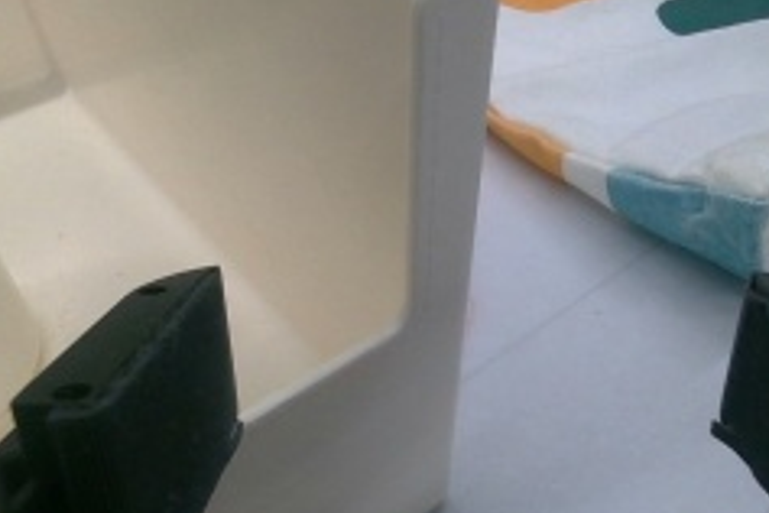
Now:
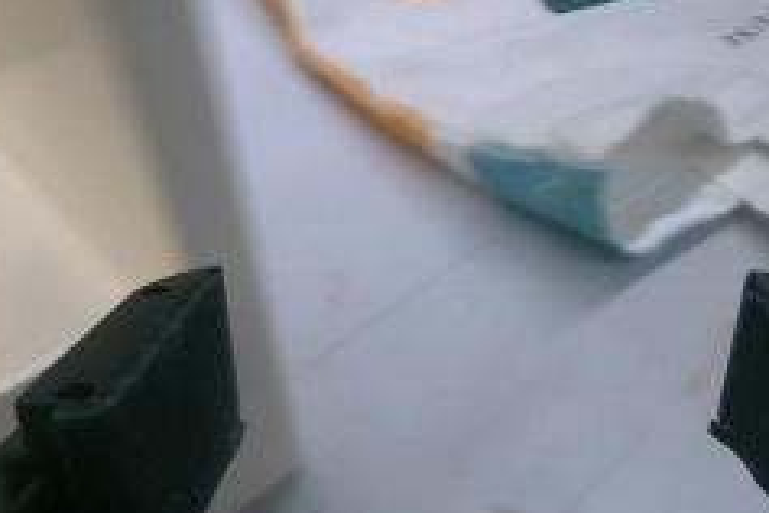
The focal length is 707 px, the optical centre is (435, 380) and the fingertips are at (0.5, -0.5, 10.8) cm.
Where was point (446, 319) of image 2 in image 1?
[584, 351]
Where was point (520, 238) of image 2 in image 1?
[659, 269]
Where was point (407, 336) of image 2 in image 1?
[545, 366]
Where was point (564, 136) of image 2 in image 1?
[720, 168]
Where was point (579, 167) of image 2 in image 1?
[739, 200]
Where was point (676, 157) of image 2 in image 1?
out of view
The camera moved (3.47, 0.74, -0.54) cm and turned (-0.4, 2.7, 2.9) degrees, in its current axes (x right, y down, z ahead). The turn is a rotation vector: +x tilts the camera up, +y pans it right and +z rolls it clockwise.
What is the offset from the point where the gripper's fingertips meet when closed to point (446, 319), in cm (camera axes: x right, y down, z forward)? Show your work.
Same point in image 1: (584, 351)
Lens distortion: small
Corrected for the turn = (584, 351) rotated by (0.4, -2.7, -2.9) degrees = (548, 340)
Shift in x = 548 − 446 = 102 px
Pixels from centre = 548 − 435 = 113 px
Depth = (focal length × move right − pixels from centre × move ahead) ÷ shift = (707 × 3.47 − 113 × (-0.54)) ÷ 102 = (2453.29 − (-61.02)) ÷ 102 = 2514.31 ÷ 102 = 24.7 cm
Right of the camera = (x − centre x) × depth ÷ focal length = (446 − 435) × 24.7 ÷ 707 = 0.4 cm
Down from the camera = (y − centre y) × depth ÷ focal length = (319 − 380) × 24.7 ÷ 707 = -2.1 cm
Offset = (right, down, depth) − fingertips = (0.4, -2.1, 24.7) − (0.5, -0.5, 10.8) = (-0.1, -1.6, 13.9) cm
If I closed now, would that point be between the fingertips? no
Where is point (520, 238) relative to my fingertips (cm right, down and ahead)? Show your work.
Same point in image 1: (659, 269)
Lens distortion: small
Corrected for the turn = (659, 269) rotated by (0.4, -2.7, -2.9) degrees = (617, 255)
Shift in x = 617 − 520 = 97 px
Pixels from centre = 617 − 435 = 182 px
Depth = (focal length × move right − pixels from centre × move ahead) ÷ shift = (707 × 3.47 − 182 × (-0.54)) ÷ 97 = (2453.29 − (-98.28)) ÷ 97 = 2551.57 ÷ 97 = 26.3 cm
Right of the camera = (x − centre x) × depth ÷ focal length = (520 − 435) × 26.3 ÷ 707 = 3.2 cm
Down from the camera = (y − centre y) × depth ÷ focal length = (238 − 380) × 26.3 ÷ 707 = -5.3 cm
Offset = (right, down, depth) − fingertips = (3.2, -5.3, 26.3) − (0.5, -0.5, 10.8) = (2.7, -4.8, 15.5) cm
If I closed now, would that point be between the fingertips? no
